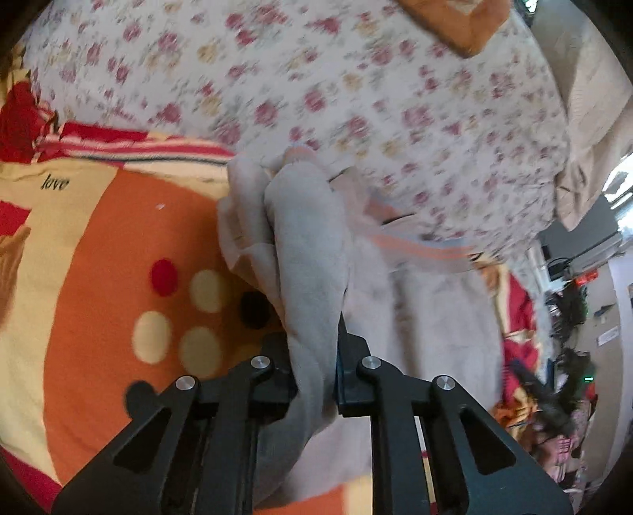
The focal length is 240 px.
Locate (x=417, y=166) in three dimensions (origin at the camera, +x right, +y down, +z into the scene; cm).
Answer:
(15.6, -13.8, 32.1)

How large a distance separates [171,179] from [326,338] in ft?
0.788

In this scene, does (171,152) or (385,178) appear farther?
(385,178)

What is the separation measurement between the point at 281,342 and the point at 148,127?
11.13 inches

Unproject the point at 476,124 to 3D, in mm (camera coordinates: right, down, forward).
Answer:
(290, -240, 312)

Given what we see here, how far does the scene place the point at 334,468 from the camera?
0.140 m

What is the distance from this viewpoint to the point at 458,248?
33.3 cm

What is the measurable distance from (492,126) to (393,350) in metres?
0.444

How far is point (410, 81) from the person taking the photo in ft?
0.827

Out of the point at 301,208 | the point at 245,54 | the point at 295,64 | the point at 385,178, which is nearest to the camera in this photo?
the point at 301,208

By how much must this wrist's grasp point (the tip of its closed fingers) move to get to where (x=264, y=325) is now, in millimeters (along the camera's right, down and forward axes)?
(-41, 20, 67)

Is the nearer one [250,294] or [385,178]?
[250,294]

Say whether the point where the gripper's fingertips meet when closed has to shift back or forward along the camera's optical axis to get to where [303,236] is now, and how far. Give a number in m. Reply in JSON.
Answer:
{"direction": "back", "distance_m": 0.026}

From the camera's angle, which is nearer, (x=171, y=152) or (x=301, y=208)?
(x=301, y=208)

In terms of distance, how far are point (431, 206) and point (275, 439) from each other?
39.5 centimetres

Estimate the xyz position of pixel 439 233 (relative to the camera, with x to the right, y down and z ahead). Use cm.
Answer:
(23.8, -4.8, 41.4)

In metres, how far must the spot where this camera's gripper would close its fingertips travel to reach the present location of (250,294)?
0.094

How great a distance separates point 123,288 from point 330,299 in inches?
6.47

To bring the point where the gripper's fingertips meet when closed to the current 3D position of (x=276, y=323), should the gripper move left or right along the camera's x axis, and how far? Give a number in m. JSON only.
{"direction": "left", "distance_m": 0.031}

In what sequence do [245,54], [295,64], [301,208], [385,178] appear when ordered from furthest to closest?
[385,178] > [295,64] > [245,54] > [301,208]

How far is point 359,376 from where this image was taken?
0.078 meters

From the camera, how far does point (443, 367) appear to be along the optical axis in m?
0.222

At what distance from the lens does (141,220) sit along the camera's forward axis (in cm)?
18.5

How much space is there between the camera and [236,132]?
244mm

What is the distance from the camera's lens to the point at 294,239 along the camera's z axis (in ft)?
0.341

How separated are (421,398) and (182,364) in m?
0.157

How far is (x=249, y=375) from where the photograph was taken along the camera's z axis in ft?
0.242
